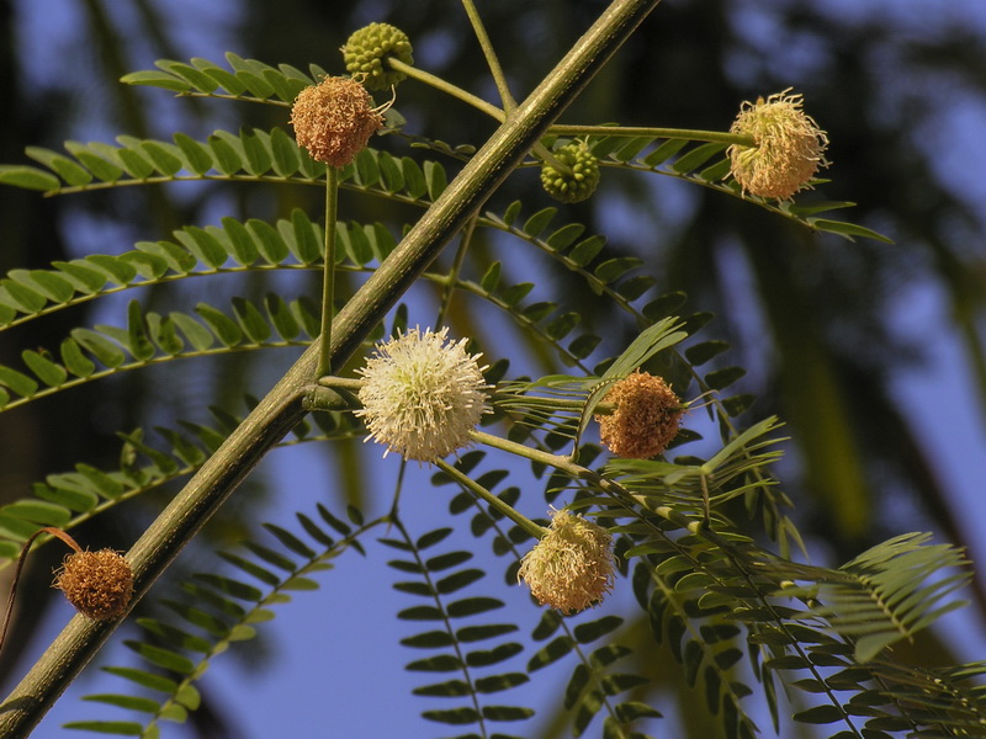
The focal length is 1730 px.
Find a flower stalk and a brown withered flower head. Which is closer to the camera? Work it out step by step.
Flower stalk: pixel (492, 500), depth ≈ 24.0 cm
Brown withered flower head: pixel (777, 147), depth ≈ 27.1 cm
Depths: 24.0 < 27.1
Closer: flower stalk
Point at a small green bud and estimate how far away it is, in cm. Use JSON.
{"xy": [376, 54], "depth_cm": 28.2}
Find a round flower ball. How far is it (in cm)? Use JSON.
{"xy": [423, 394], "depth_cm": 23.7}
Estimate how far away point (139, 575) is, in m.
0.242
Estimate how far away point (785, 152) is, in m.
0.270
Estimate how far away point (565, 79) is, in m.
0.250
